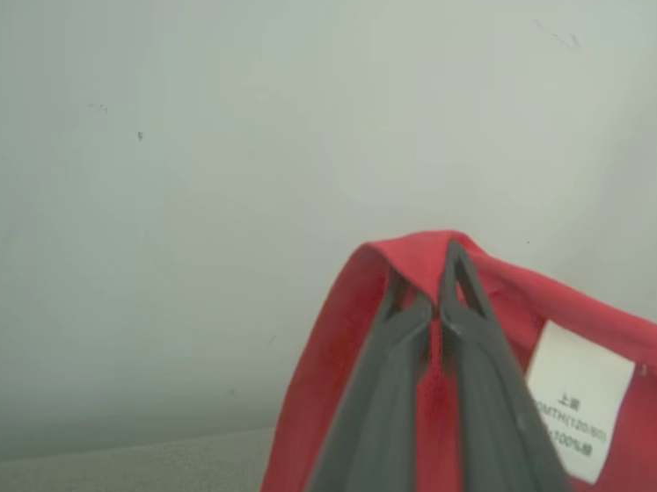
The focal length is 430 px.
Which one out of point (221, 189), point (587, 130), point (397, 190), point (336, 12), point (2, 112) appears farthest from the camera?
point (587, 130)

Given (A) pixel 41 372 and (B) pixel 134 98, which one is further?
(A) pixel 41 372

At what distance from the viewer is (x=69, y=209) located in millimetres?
432

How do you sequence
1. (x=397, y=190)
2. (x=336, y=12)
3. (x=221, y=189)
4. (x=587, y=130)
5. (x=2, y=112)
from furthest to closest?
(x=587, y=130) → (x=397, y=190) → (x=221, y=189) → (x=336, y=12) → (x=2, y=112)

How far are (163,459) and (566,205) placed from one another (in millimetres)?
660

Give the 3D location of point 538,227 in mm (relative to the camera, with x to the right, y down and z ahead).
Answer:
(351, -32, 662)

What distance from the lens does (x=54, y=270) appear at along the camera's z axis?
1.488 feet

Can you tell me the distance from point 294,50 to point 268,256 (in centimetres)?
23.0

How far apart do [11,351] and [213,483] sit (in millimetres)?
240

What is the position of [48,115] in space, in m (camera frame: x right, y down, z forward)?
(-0.225, -0.107, 0.391)

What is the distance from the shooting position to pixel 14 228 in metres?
0.42

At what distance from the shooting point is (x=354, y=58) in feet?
1.46

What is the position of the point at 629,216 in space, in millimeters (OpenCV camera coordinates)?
(584, -58, 731)

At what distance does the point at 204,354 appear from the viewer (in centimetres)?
56.4

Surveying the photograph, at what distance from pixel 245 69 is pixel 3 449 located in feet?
1.60

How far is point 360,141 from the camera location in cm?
49.0

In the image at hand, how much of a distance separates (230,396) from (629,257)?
2.517 feet

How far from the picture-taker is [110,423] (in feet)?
1.85

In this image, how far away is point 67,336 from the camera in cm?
49.0

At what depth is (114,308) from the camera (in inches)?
19.42

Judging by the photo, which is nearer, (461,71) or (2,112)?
(2,112)

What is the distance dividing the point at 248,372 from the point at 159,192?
0.28m

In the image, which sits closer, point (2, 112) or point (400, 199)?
point (2, 112)
